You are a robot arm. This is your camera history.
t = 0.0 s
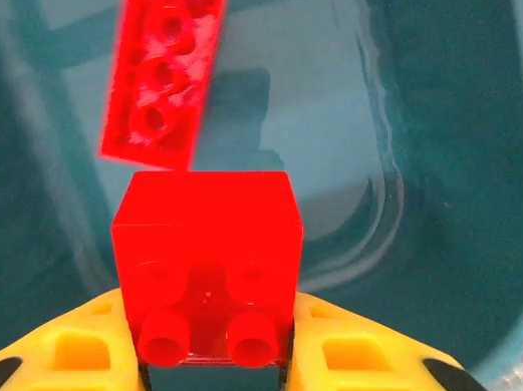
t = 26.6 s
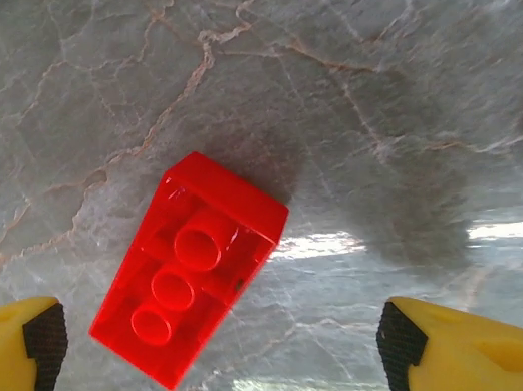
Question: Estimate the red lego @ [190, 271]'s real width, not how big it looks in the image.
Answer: Maybe 3 centimetres.

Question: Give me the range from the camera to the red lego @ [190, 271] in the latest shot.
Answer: 10 centimetres from the camera.

